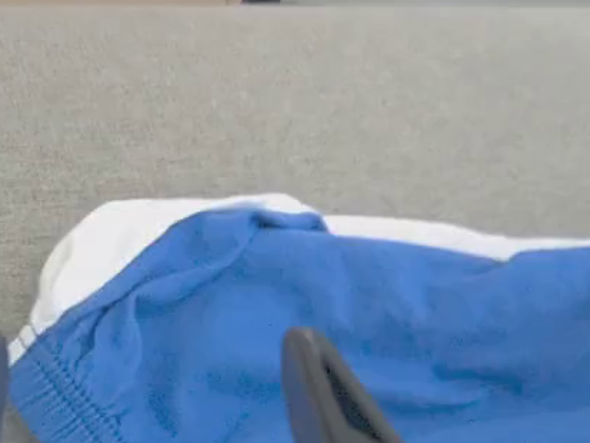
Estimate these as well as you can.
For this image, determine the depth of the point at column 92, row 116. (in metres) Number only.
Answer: 0.279
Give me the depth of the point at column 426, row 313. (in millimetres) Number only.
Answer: 227
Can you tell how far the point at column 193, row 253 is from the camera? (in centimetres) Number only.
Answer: 20.7
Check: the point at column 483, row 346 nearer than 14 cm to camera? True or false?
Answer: False.
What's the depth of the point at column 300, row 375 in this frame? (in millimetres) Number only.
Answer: 98
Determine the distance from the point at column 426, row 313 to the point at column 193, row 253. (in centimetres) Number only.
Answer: 7.4
